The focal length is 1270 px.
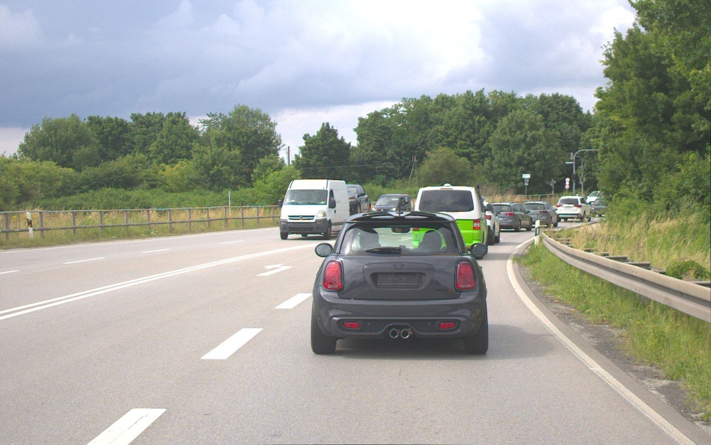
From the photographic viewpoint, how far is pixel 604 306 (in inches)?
648

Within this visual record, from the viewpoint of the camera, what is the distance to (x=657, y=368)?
11.6 meters

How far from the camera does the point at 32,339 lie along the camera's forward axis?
45.6 feet

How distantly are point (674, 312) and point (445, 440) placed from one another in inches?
252

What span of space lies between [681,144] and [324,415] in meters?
39.1

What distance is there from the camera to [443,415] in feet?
29.7

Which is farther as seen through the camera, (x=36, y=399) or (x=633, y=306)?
(x=633, y=306)

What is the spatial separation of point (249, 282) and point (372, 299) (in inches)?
493

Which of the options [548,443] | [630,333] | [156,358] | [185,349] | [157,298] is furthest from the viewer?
[157,298]

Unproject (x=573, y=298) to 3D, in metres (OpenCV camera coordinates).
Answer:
(3.40, 1.23, 19.53)

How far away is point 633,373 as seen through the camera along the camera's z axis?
1120 cm

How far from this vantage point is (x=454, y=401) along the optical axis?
9.72 m

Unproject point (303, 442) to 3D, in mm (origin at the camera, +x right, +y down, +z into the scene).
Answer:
(-316, 1423, 8114)

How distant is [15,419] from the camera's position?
8744mm

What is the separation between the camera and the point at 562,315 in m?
17.2

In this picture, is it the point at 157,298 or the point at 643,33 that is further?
the point at 643,33

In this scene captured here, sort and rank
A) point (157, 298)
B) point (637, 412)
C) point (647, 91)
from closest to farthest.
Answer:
point (637, 412) → point (157, 298) → point (647, 91)

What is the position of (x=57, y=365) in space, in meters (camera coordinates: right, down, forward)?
(-2.73, 1.35, 11.70)

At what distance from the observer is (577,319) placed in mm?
16623

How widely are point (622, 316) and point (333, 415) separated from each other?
298 inches

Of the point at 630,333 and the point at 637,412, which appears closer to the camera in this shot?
the point at 637,412

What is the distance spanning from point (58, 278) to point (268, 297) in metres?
6.63

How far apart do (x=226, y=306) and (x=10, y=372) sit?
740cm
